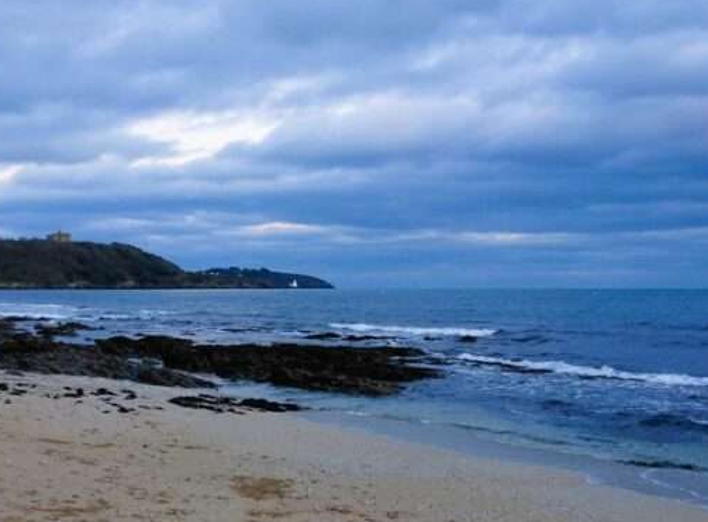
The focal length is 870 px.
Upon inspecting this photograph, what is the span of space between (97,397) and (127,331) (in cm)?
2587

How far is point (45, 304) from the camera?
7769 cm

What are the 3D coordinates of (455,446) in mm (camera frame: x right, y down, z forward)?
(1602, 2962, 13499)

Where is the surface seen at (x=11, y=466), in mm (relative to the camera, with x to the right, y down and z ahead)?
(-3383, 2047, 8471)

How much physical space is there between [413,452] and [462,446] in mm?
1430

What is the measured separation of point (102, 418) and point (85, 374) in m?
7.34

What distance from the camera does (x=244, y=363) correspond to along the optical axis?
24872 millimetres

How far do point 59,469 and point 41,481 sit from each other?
28.8 inches

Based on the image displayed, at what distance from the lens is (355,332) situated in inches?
1748

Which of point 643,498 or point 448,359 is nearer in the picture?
point 643,498

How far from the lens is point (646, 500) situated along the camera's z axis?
971 centimetres

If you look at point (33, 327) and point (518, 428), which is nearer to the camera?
point (518, 428)

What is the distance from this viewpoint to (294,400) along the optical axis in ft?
64.4

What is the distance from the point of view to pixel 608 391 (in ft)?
71.1

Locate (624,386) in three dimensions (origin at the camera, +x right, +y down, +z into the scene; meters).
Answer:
(7.24, 3.40, 22.92)

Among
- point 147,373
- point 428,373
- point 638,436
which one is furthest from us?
point 428,373

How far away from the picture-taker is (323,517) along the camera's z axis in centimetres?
763

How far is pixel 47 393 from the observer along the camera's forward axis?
15.6 meters

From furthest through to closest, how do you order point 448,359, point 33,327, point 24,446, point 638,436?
point 33,327
point 448,359
point 638,436
point 24,446

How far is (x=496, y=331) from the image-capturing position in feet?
157

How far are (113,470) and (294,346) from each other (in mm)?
19438

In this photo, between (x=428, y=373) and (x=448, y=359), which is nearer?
(x=428, y=373)

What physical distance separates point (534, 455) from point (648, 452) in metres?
2.08
